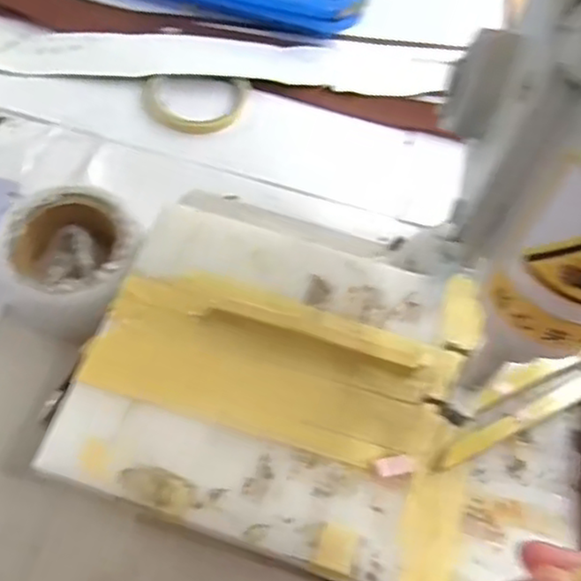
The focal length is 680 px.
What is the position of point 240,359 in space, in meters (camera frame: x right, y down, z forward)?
(-0.031, 0.043, 0.428)

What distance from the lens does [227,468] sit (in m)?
0.390

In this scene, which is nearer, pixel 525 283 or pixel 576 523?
pixel 525 283

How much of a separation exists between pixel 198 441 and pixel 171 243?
0.133 meters

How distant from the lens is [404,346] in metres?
0.436

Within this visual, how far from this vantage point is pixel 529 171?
239 mm

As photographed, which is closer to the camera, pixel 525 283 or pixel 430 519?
pixel 525 283

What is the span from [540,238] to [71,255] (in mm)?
347

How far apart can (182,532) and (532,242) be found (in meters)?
0.280

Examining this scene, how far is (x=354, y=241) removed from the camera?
55.3 cm

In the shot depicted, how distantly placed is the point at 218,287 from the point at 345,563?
180 mm

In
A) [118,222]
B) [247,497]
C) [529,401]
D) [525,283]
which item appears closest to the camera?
[525,283]

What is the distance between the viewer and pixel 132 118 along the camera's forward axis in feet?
1.900

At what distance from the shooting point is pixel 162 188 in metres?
0.552

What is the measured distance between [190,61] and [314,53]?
11.8cm

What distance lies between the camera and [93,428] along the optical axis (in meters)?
0.389

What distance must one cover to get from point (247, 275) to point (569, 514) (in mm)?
234

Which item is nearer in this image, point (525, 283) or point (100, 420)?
point (525, 283)

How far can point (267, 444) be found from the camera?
0.399 meters

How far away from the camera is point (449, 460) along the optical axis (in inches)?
15.74

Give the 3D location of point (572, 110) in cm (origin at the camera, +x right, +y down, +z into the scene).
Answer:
(8.7, -5.6, 21.4)

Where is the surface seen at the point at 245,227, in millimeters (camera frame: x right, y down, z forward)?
(-31, -44, 475)

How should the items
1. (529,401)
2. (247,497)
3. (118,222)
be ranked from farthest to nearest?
(118,222), (529,401), (247,497)
